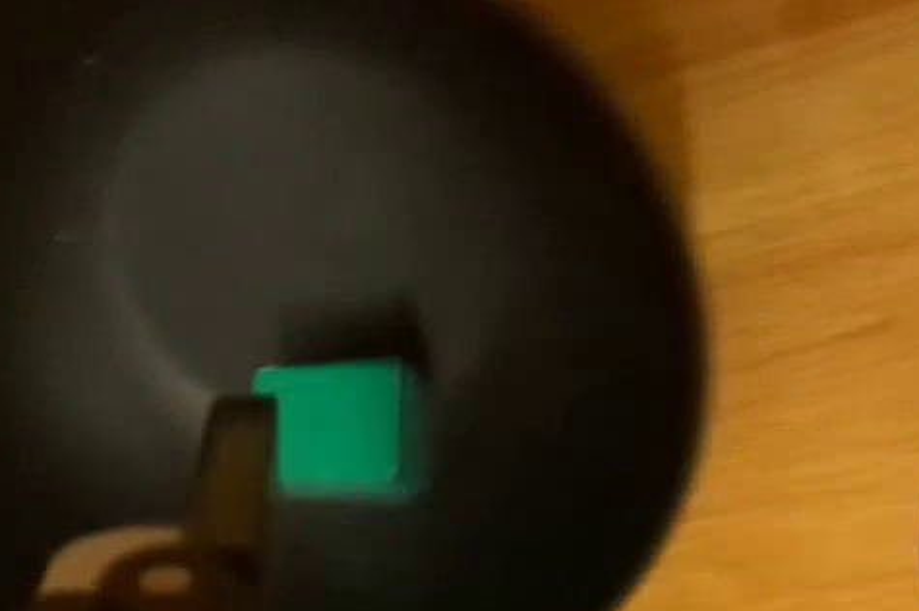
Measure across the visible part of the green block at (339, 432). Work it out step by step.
True size ~ 3.2 cm
Edge pixels: (335, 361), (343, 500)
Size in pixels = sqrt((343 - 335)**2 + (500 - 361)**2) = 139 px
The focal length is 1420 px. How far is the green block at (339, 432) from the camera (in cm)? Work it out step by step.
Distance = focal length * true size / size in pixels = 1420 * 3.2 / 139 = 32.7 cm
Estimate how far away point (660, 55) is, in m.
0.286
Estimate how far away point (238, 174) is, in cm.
31.2
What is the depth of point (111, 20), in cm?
27.9
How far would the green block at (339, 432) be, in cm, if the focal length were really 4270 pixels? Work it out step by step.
Distance = focal length * true size / size in pixels = 4270 * 3.2 / 139 = 98.3 cm
